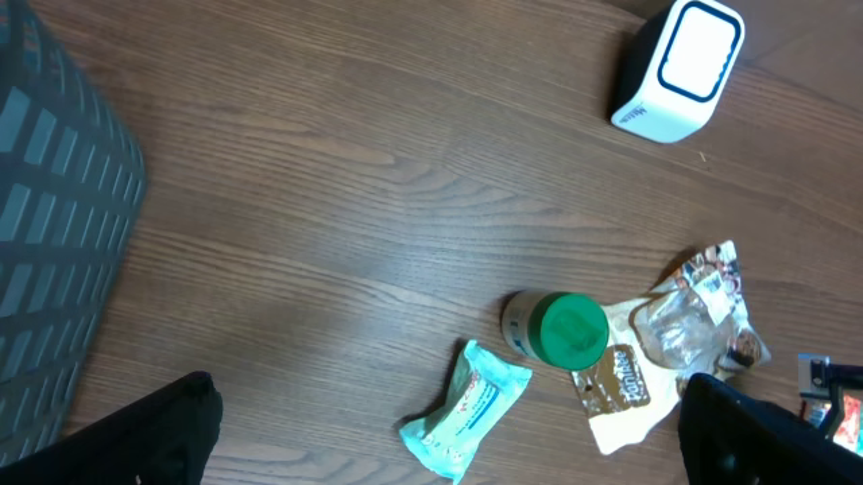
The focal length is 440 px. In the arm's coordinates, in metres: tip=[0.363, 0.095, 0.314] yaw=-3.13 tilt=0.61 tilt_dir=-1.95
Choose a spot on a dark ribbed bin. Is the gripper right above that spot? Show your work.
Dark ribbed bin: pixel (73, 183)
Where the gripper would land: (343, 313)
Error right in the picture ≈ -0.164 m
Error up in the picture ≈ 0.082 m
Picture right, in the arm's axes = (cos(yaw), sin(yaw)) = (cos(-3.13), sin(-3.13)) = (-1.000, -0.012)
Picture up, in the arm's axes = (-sin(yaw), cos(yaw)) = (0.012, -1.000)
Move = error right × picture right + error up × picture up = -0.164 × (-1.000, -0.012) + 0.082 × (0.012, -1.000) = (0.165, -0.080) m
New position = tip + move = (0.363, 0.095) + (0.165, -0.080) = (0.528, 0.015) m
Length of the move = √(0.165² + (-0.080)²) = 0.183 m
Lined up (within 0.02 m)? 0.183 ≥ 0.02, so no
